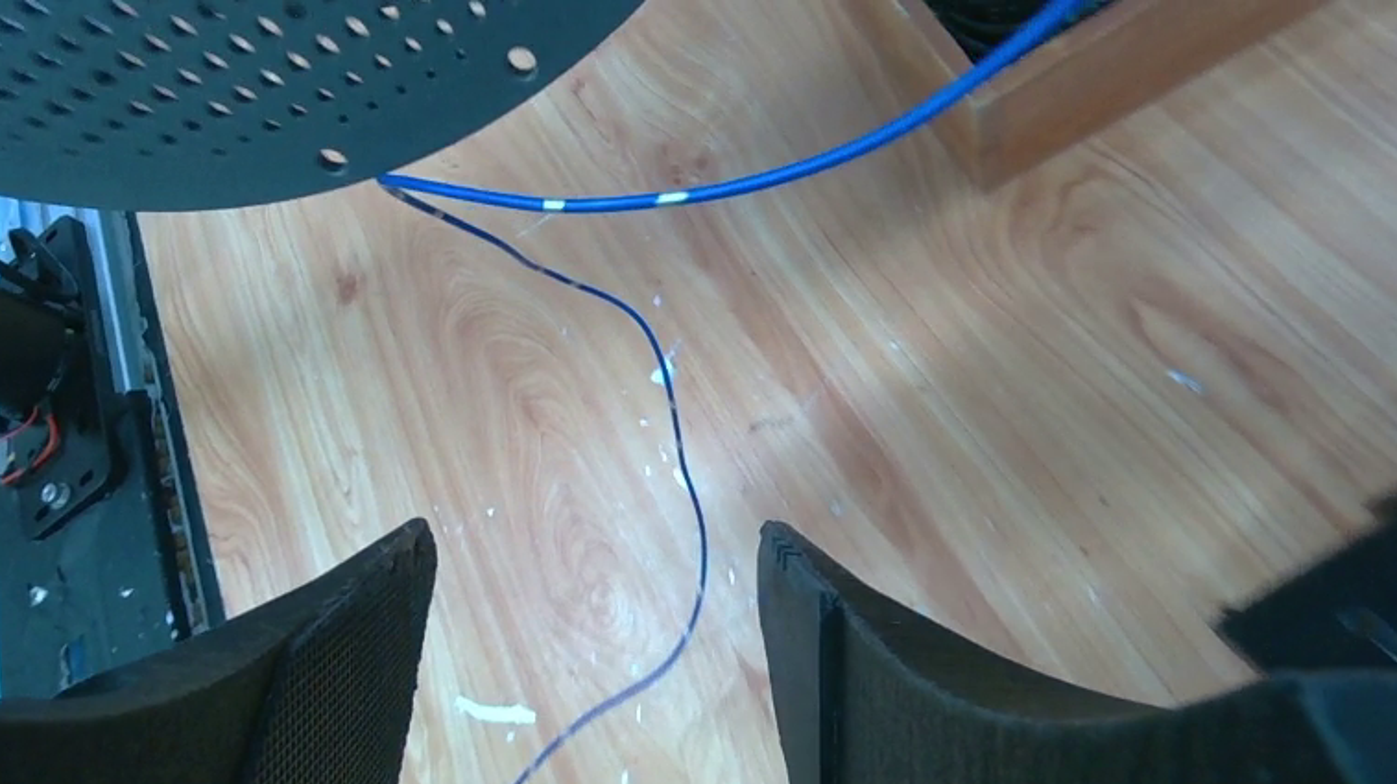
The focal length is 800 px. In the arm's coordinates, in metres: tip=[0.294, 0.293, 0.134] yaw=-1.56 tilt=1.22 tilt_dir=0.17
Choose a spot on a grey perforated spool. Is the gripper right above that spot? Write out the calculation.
Grey perforated spool: pixel (80, 102)
Going straight down, the gripper lands at: (759, 607)
Gap right in the picture: about -0.032 m
Gap up in the picture: about 0.042 m
Picture right, in the arm's axes = (cos(yaw), sin(yaw)) = (cos(-1.56), sin(-1.56)) = (0.011, -1.000)
Picture up, in the arm's axes = (-sin(yaw), cos(yaw)) = (1.000, 0.011)
Move = gap right * picture right + gap up * picture up = -0.032 * (0.011, -1.000) + 0.042 * (1.000, 0.011) = (0.042, 0.032) m
New position = tip + move = (0.294, 0.293) + (0.042, 0.032) = (0.336, 0.325) m
Length of the move = sqrt(0.042^2 + 0.032^2) = 0.053 m
Lined up (within 0.02 m)? 0.053 >= 0.02, so no
